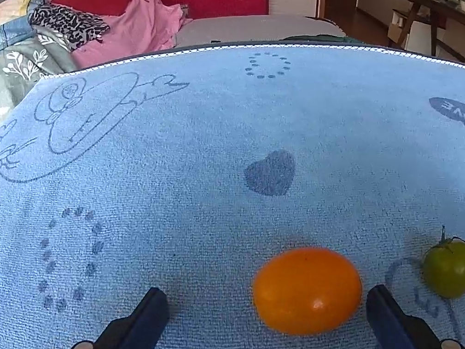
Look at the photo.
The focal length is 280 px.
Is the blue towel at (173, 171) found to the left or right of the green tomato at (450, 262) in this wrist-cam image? Left
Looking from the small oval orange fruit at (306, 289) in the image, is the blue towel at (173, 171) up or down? Up
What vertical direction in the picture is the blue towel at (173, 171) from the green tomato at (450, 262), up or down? Up
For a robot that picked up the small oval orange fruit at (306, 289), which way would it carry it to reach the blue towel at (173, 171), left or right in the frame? Left
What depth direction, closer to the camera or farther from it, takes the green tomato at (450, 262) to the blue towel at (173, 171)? Farther
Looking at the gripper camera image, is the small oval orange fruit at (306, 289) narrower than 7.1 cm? Yes
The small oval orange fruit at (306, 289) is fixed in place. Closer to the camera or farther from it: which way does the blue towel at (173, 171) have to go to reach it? Closer
